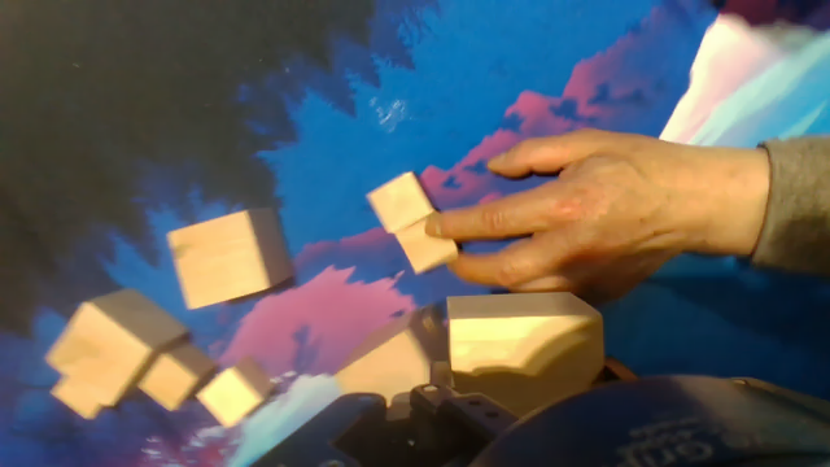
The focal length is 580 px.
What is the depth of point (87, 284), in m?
0.41
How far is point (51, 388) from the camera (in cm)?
42.0
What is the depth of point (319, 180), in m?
0.39
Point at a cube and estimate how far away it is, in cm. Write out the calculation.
Position in the image: (231, 260)
Edges: (176, 272), (285, 241)
Apparent size = sqrt((285 - 176)^2 + (272 - 241)^2) = 113 px
Physical size ≈ 6.9 cm
Depth = focal length * physical size / apparent size = 580 * 6.9 / 113 = 35.4 cm
